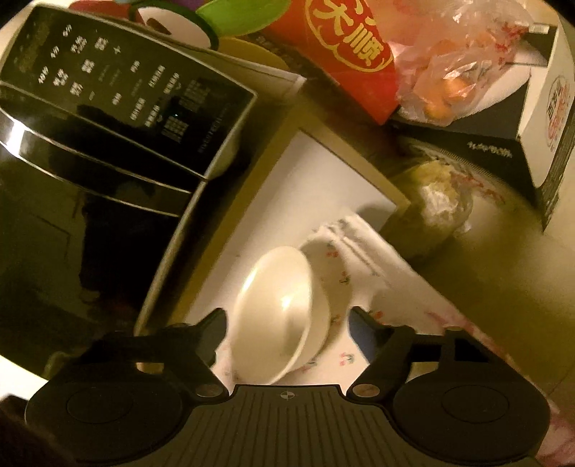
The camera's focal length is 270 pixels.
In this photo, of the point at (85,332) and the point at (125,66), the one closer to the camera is the point at (125,66).
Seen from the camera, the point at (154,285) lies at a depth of 21.8 centimeters.
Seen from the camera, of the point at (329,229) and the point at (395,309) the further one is the point at (329,229).
